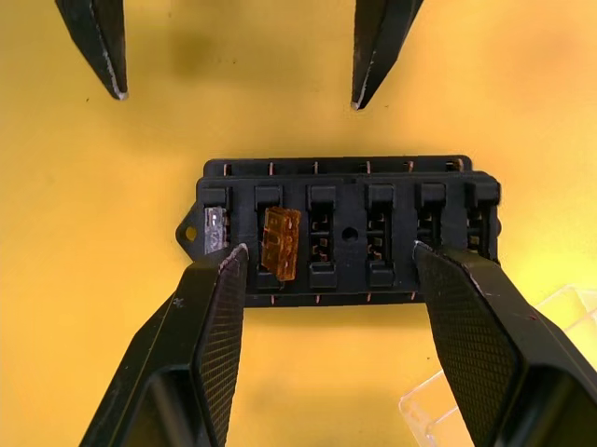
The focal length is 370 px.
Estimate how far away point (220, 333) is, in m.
0.07
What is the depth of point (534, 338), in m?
0.06
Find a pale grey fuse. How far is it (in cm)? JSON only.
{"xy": [215, 231], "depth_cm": 10.3}
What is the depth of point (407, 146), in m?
0.13
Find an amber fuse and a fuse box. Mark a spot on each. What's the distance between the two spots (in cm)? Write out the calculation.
Amber fuse: pixel (281, 243), depth ≈ 9.9 cm
Fuse box: pixel (347, 231), depth ≈ 10.4 cm
Gap across the image ≈ 1.9 cm
Depth gap = 10.4 - 9.9 = 0.5 cm
Distance = √(gap across the image² + depth gap²) = √(1.9² + 0.5²) = 2.0 cm
